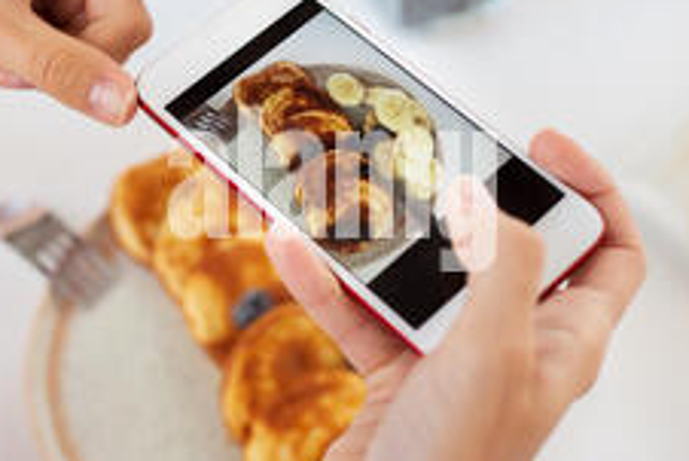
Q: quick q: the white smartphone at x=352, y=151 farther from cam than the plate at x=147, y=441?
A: No.
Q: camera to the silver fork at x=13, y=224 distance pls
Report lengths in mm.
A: 667 mm.
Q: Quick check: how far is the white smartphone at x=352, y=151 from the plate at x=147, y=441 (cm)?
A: 16.7 cm.
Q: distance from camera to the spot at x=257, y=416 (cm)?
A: 60.7 cm.
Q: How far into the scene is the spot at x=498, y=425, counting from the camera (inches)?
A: 19.2 in.
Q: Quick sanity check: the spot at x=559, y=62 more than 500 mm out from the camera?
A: Yes.
